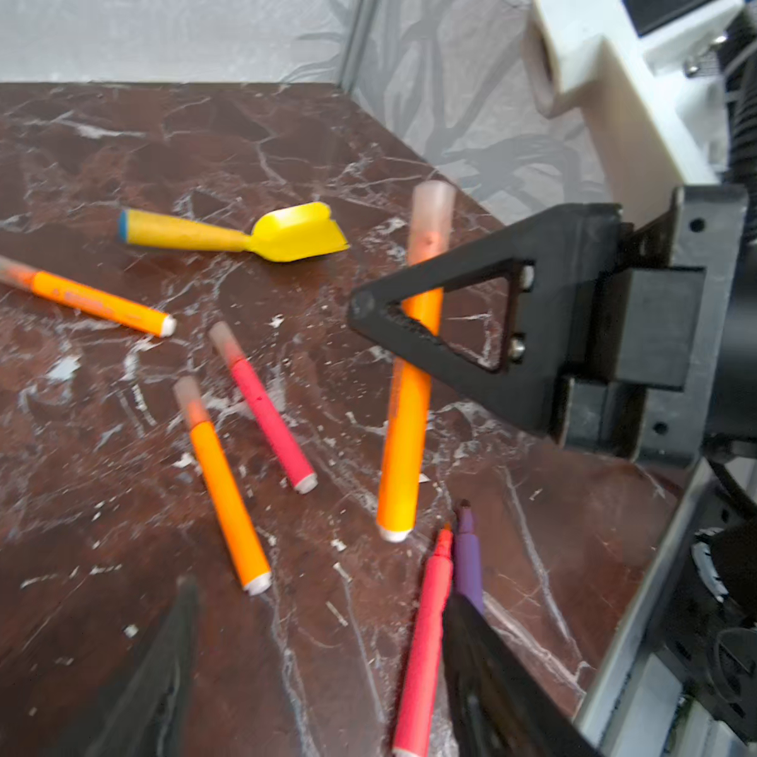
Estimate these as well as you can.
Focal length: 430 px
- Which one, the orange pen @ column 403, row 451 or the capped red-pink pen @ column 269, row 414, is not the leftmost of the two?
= the orange pen
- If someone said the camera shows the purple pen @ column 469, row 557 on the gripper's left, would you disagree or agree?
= disagree
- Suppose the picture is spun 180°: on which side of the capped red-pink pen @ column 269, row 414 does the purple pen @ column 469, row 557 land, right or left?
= left
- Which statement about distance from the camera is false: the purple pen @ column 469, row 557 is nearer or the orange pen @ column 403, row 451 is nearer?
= the purple pen is nearer
